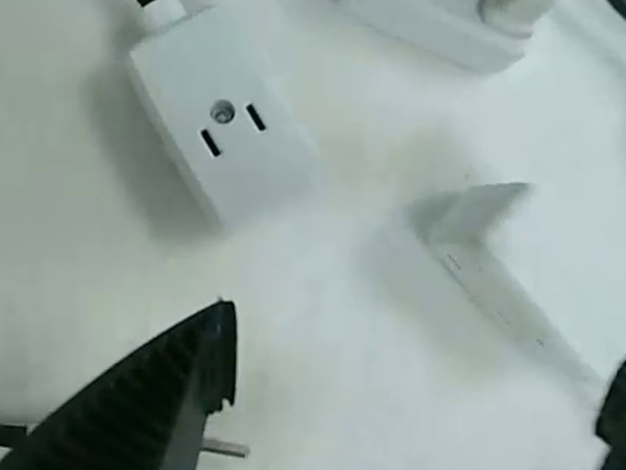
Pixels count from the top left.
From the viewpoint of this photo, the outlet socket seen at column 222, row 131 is 6.2 inches away.
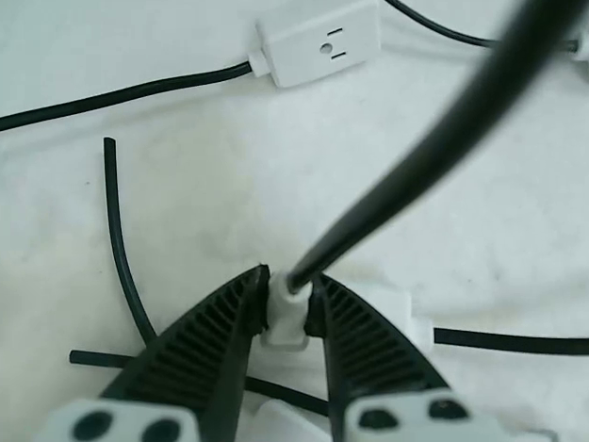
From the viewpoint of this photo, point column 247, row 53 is 7.4 inches away.
